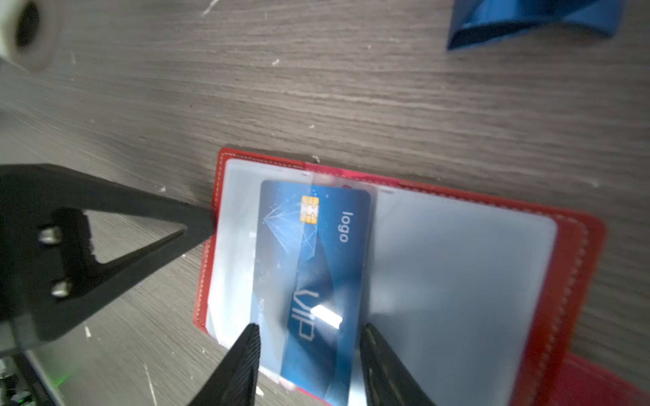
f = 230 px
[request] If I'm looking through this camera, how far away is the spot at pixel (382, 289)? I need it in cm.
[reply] 9.1 centimeters
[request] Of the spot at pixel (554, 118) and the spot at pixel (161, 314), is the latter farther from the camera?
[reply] yes
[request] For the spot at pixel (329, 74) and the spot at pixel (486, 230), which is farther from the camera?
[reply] the spot at pixel (329, 74)
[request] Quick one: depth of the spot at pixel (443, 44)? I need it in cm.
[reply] 8.3 centimeters
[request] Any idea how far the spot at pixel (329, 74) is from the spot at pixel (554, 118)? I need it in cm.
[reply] 8.0 centimeters
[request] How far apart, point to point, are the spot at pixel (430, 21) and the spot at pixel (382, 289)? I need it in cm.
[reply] 9.8 centimeters
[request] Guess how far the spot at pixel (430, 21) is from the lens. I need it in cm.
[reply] 8.5 centimeters
